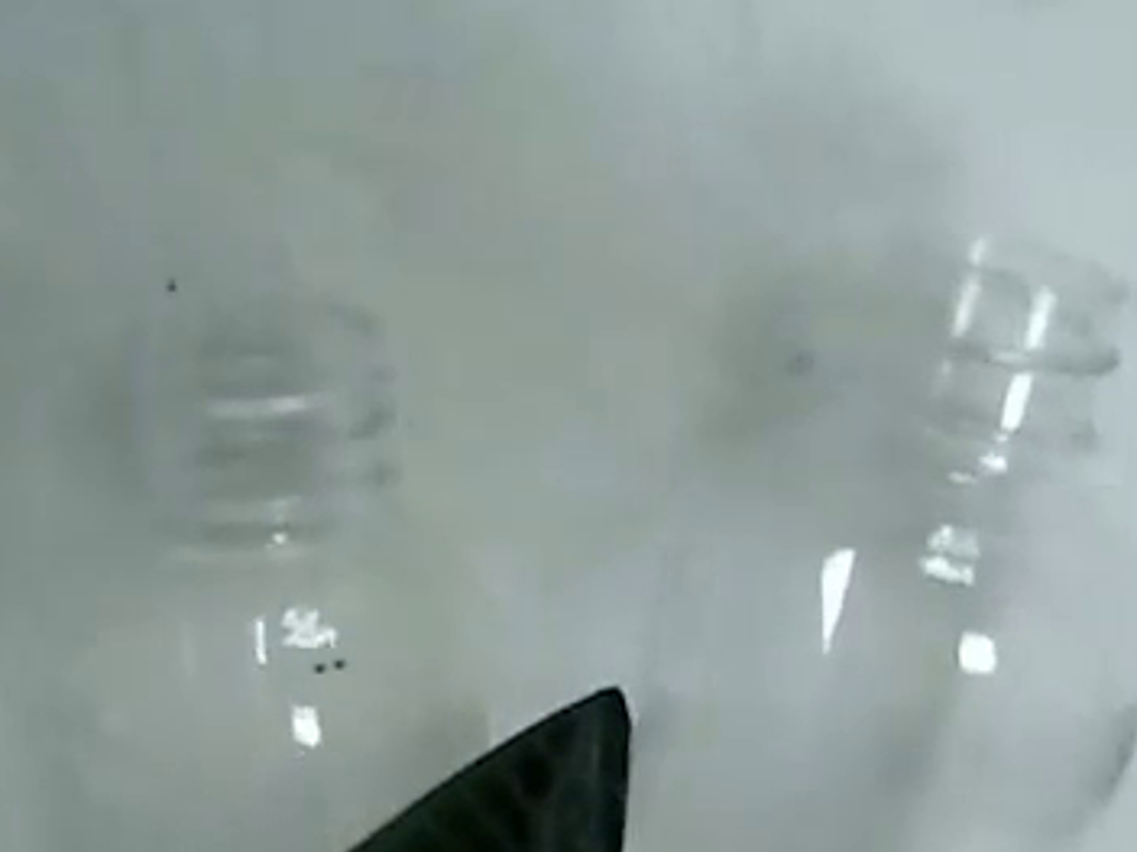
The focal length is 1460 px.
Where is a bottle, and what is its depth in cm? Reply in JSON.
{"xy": [270, 685], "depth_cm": 14.7}
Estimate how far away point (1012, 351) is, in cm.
13.6
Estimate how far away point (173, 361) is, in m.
0.14
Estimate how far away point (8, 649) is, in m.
0.15
